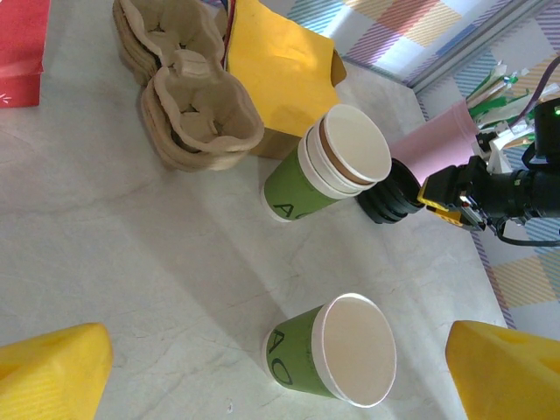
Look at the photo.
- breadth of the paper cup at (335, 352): 11.7 cm
